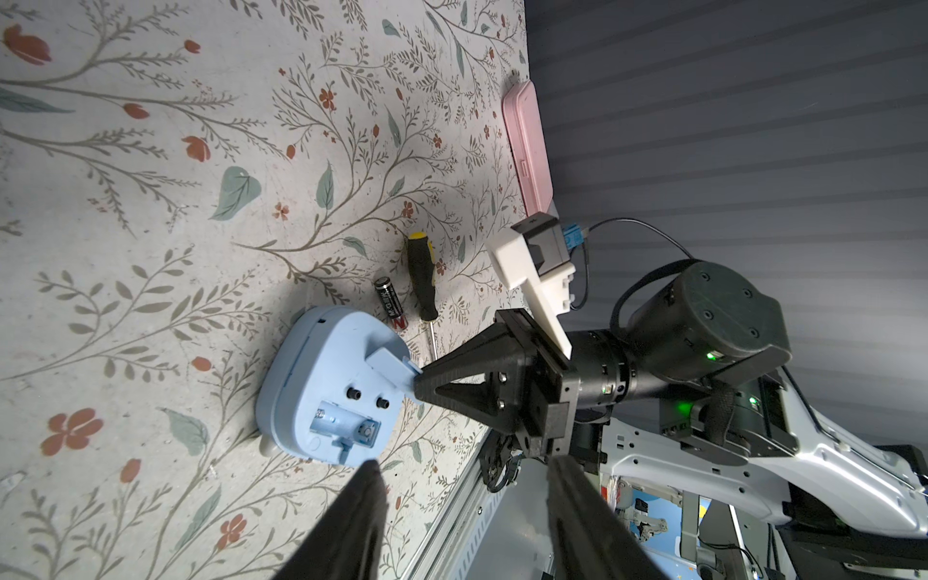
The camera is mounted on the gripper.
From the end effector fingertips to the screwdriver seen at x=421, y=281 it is 22 centimeters.
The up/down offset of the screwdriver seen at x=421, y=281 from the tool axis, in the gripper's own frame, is 4 centimeters down.
